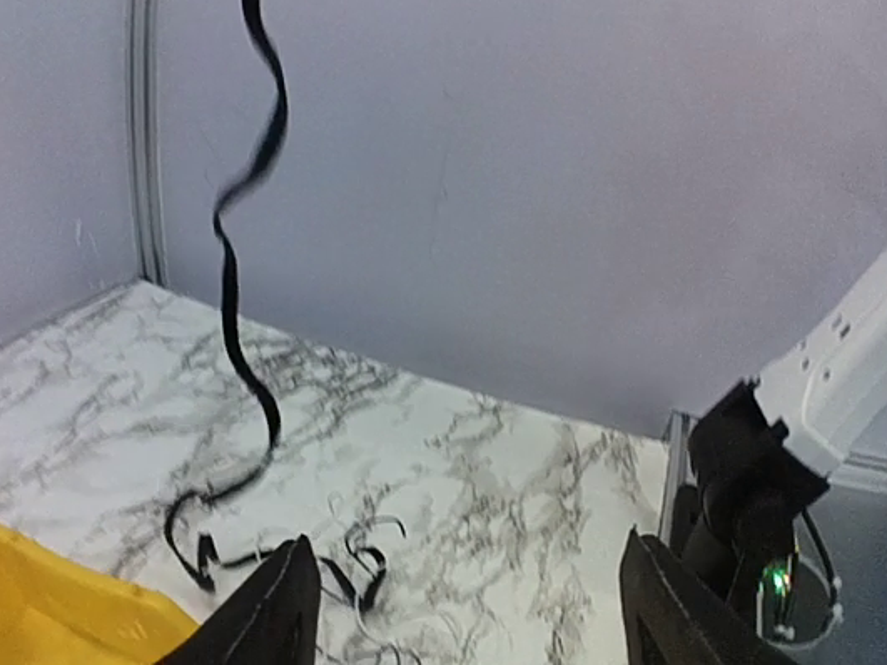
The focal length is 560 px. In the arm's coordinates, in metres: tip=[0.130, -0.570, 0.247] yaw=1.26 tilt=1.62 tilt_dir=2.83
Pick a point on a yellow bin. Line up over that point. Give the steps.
Yellow bin: at (37, 619)
Where the gripper would land: below the image
Error right in the image ≈ -0.246 m
Error up in the image ≈ 0.073 m
Image right, in the arm's axes = (cos(yaw), sin(yaw)) = (cos(1.26), sin(1.26)) = (0.306, 0.952)
Image up, in the arm's axes = (-sin(yaw), cos(yaw)) = (-0.952, 0.306)
Move = error right · image right + error up · image up = -0.246 · (0.306, 0.952) + 0.073 · (-0.952, 0.306) = (-0.145, -0.212) m
Target = tip + move = (0.130, -0.570) + (-0.145, -0.212) = (-0.015, -0.782) m
Distance to move = √((-0.145)² + (-0.212)²) = 0.257 m
Already lined up (within 0.02 m)? 0.257 ≥ 0.02, so no
